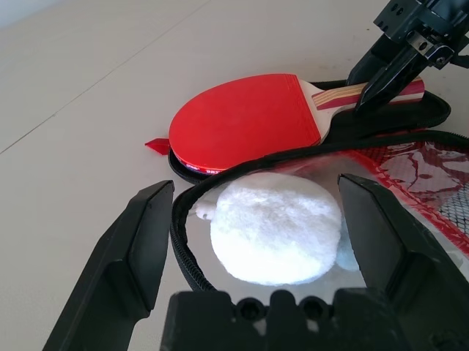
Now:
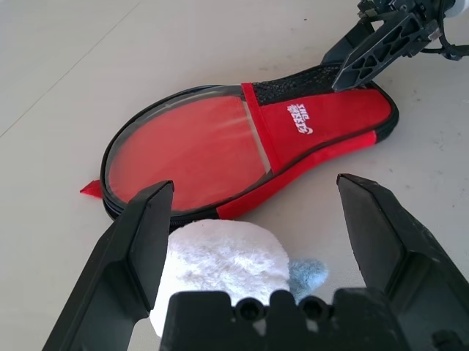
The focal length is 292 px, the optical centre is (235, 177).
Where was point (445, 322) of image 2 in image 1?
on the gripper
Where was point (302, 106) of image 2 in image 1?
moved
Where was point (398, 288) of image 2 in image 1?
on the gripper
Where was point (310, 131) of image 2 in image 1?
moved
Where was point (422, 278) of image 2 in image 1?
on the gripper
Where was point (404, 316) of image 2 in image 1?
on the gripper
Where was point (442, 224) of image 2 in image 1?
out of view
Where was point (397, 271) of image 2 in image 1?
on the gripper
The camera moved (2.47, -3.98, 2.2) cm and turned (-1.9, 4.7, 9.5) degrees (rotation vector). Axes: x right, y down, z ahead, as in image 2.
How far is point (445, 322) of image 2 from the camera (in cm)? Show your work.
Match in image 1: it moves with the camera, so can't triangulate
Depth by eye ≈ 6.8 cm
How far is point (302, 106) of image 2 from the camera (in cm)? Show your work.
Match in image 1: it moved, so can't triangulate
Depth by eye ≈ 30.4 cm
